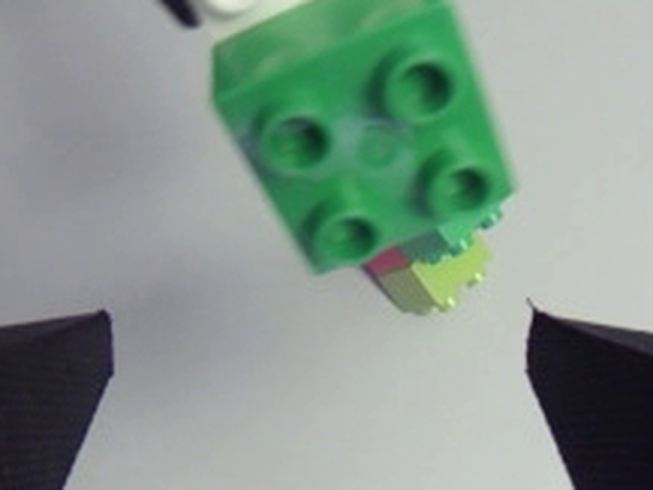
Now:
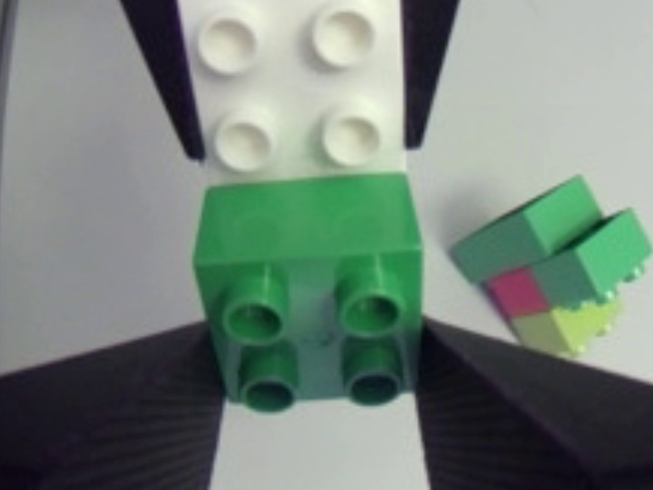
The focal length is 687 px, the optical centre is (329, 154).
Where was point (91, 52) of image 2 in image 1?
out of view
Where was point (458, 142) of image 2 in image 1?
hidden
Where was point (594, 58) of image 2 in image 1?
[463, 4]
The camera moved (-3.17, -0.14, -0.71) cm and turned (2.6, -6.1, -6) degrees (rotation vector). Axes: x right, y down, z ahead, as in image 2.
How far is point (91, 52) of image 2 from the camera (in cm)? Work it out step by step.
In image 1: out of view, so can't triangulate
Depth by eye ≈ 36.6 cm
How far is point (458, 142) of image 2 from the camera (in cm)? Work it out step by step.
In image 1: hidden, so can't triangulate
Depth by eye ≈ 33.7 cm
